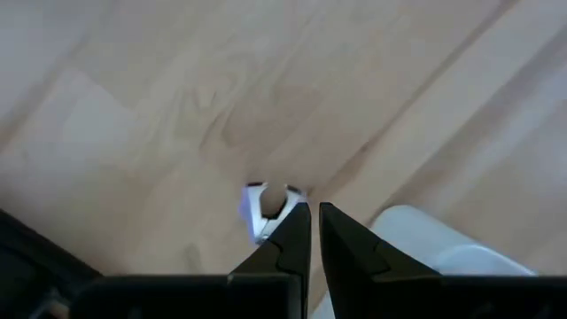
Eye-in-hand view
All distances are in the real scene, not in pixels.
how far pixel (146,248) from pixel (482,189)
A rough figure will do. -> About 0.27 metres
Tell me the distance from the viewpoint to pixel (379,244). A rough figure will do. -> About 0.07 metres
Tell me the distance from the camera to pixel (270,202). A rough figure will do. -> About 0.21 metres
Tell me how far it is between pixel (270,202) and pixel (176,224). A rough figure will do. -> About 0.07 metres
